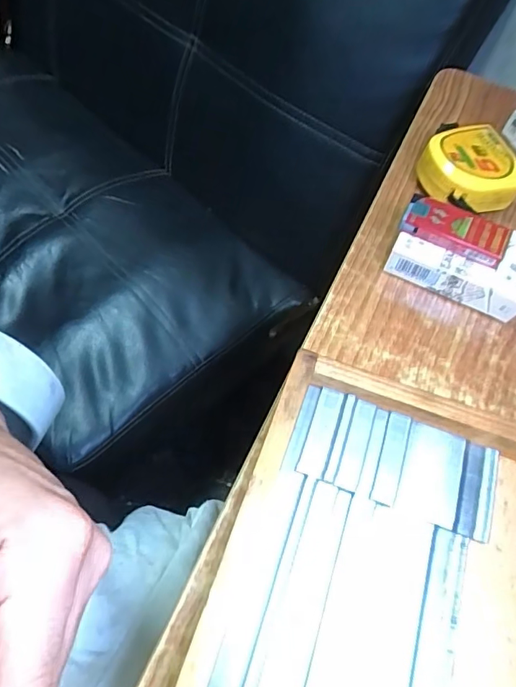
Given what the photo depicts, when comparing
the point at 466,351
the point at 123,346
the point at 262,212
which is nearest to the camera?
the point at 466,351

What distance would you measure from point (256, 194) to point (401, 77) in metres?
0.270

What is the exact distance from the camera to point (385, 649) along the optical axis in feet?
0.747

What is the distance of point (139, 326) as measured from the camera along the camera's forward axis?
0.721 metres

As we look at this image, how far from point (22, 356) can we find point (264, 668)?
1.075 feet

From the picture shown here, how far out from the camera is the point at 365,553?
0.248 meters

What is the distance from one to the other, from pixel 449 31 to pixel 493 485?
0.516 m

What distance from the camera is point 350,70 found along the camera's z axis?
0.594 m

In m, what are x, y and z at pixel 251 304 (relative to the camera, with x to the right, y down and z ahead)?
(-0.010, -0.061, 0.778)

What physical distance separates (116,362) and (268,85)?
438mm

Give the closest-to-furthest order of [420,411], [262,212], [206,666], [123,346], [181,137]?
[206,666], [420,411], [123,346], [262,212], [181,137]

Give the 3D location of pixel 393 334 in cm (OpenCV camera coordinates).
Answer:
(8.7, -0.6, 32.1)

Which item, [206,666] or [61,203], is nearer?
[206,666]

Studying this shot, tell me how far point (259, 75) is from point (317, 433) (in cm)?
60.7

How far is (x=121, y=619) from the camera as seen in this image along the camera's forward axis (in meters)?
0.337

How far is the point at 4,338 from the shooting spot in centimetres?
42.0

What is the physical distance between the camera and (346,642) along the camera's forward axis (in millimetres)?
228

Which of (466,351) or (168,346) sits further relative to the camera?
(168,346)

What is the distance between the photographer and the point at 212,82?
770 mm

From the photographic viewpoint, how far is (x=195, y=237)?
31.49 inches

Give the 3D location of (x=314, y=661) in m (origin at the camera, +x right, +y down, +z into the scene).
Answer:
(0.026, 0.144, 0.222)

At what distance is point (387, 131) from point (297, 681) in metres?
0.603

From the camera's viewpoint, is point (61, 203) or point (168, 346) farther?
point (61, 203)
